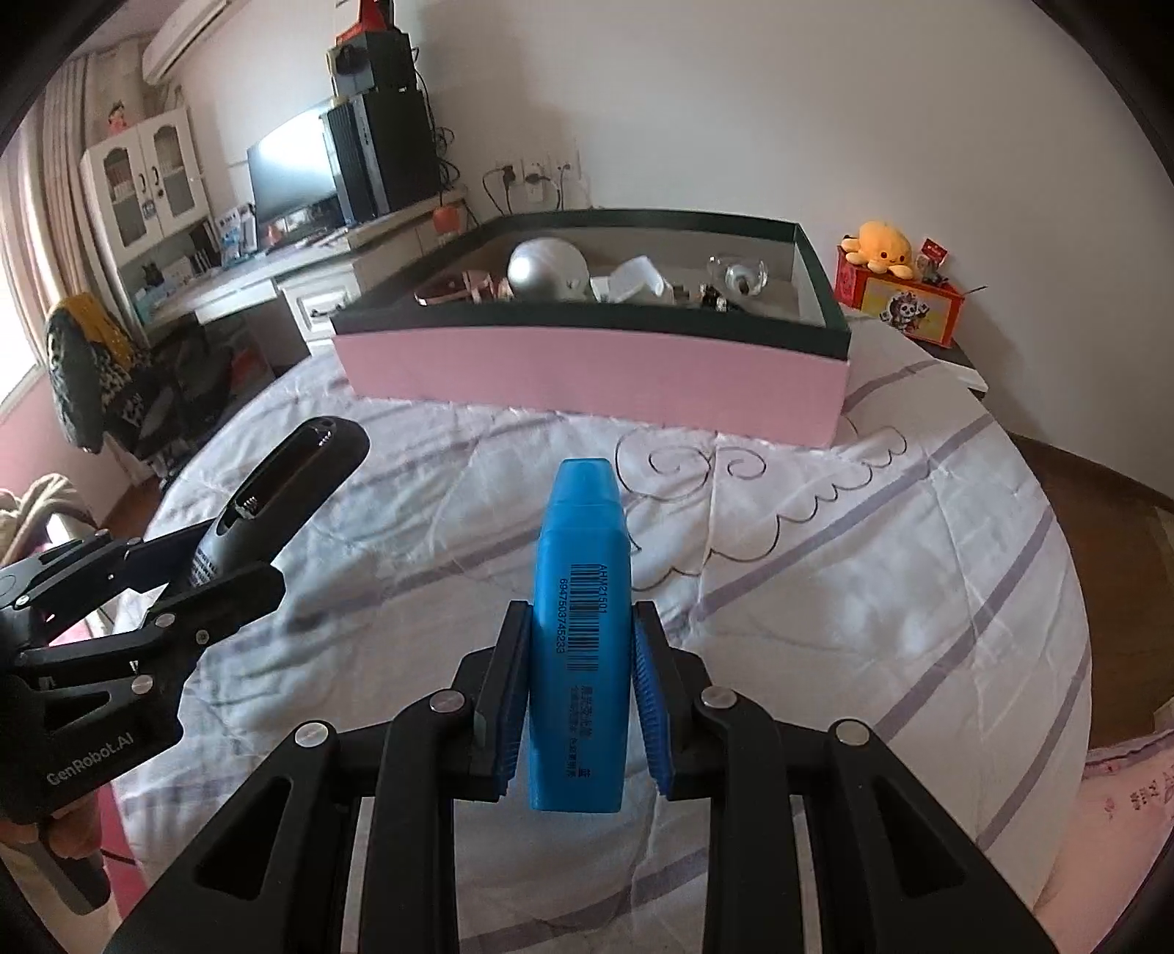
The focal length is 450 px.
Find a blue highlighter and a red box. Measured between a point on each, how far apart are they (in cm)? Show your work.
Blue highlighter: at (580, 643), depth ≈ 10.2 cm
Red box: at (919, 310), depth ≈ 80.2 cm
Difference in the image plane ≈ 98.1 cm
Depth difference = 80.2 - 10.2 = 70.0 cm
Distance = √(difference in the image plane² + depth difference²) = √(98.1² + 70.0²) = 120.5 cm
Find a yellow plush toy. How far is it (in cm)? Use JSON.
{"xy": [882, 246], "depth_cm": 75.1}
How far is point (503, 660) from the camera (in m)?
0.089
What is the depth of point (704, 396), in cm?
18.9
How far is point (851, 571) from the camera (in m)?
0.138
